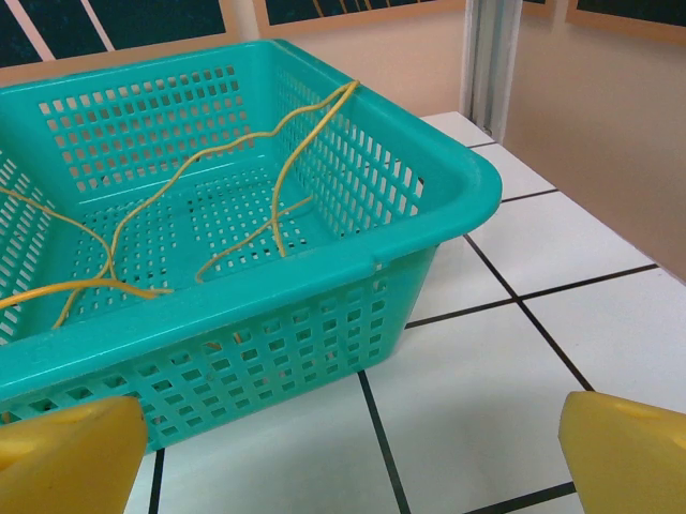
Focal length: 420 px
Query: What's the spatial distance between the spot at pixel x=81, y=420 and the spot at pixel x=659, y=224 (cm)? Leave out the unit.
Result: 37.2
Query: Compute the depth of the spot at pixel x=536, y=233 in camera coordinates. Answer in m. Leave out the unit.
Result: 0.292
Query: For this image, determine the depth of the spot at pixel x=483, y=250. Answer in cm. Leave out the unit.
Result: 28.4
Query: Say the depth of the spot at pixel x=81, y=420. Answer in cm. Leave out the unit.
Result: 7.9
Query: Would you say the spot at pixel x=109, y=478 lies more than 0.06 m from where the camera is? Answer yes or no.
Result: Yes
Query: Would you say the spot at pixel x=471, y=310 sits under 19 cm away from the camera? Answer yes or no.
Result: No
